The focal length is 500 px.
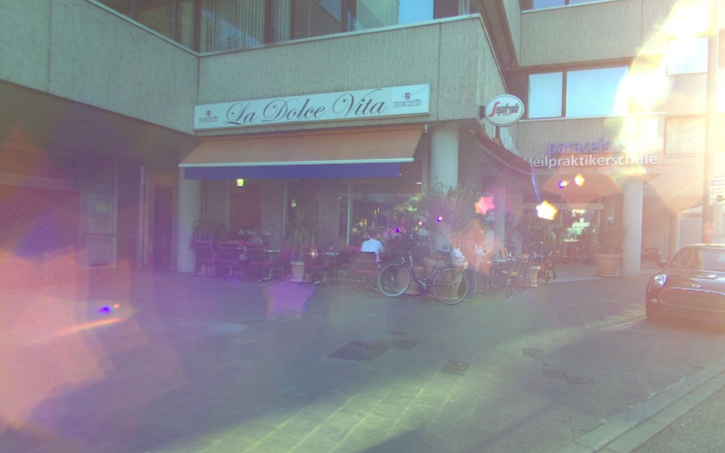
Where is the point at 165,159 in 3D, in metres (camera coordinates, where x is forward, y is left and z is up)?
(14.53, 5.78, 1.89)

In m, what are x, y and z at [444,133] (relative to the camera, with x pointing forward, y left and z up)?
(10.74, -1.73, 1.91)

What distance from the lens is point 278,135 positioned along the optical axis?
470 inches

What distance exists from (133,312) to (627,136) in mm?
16704

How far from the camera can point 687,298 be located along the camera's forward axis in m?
8.79

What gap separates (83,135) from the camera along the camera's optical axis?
1199 cm

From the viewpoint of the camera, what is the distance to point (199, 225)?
13170 millimetres

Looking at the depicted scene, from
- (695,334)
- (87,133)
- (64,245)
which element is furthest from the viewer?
(64,245)

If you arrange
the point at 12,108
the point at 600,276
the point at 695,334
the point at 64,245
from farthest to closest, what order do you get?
the point at 600,276 → the point at 64,245 → the point at 12,108 → the point at 695,334

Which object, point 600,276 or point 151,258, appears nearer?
point 151,258

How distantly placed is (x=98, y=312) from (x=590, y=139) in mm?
16558

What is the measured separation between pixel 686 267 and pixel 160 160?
43.6 feet

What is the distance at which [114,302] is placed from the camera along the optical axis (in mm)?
7776

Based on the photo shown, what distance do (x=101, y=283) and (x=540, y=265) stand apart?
418 inches

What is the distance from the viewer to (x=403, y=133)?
418 inches

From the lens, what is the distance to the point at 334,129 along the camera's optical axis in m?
11.4

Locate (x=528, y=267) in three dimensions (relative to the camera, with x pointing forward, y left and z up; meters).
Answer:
(12.69, -4.18, -1.00)

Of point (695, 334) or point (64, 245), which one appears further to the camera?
point (64, 245)

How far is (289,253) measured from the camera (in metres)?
12.6

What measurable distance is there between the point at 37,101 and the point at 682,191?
27.0 metres

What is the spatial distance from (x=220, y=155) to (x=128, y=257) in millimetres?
4893

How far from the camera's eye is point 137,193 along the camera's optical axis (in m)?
17.0
